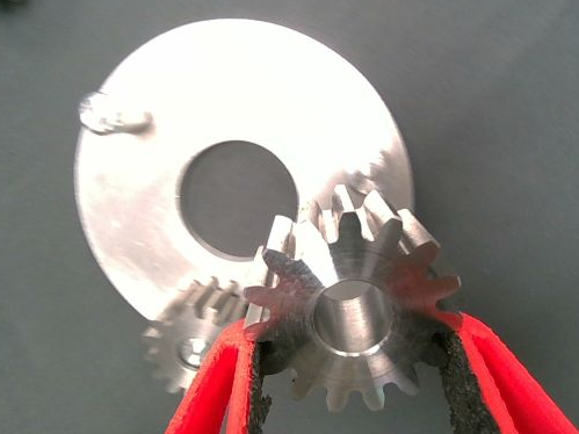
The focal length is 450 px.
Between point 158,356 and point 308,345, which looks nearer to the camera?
point 308,345

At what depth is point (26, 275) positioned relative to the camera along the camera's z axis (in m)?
0.208

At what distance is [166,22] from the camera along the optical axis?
16.9 cm

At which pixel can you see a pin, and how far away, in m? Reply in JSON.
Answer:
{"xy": [109, 114], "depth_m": 0.149}

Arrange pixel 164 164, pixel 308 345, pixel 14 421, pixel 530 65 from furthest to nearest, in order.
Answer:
pixel 14 421, pixel 164 164, pixel 530 65, pixel 308 345

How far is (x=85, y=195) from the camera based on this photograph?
18.6 centimetres

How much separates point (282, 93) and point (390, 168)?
0.048m

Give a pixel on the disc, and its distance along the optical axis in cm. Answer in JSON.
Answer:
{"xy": [225, 85], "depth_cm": 16.6}

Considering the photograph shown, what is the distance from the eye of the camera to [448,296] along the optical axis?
0.085 metres

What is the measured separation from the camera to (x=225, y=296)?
180mm

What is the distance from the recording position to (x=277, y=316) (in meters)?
0.083

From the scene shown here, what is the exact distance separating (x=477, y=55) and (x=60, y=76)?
16.0 cm

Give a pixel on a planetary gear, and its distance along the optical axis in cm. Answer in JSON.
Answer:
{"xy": [352, 309], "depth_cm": 9.2}

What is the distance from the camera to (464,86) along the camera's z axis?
16.0 centimetres

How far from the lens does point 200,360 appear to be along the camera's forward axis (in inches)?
6.60

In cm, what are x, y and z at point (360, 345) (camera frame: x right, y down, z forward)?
(1.4, 2.5, 8.6)

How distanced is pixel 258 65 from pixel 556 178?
11.9 centimetres

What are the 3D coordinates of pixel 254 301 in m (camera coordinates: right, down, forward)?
(-0.006, 0.015, 0.083)

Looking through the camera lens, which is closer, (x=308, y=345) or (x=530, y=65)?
(x=308, y=345)

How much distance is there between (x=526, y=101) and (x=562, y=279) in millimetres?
72
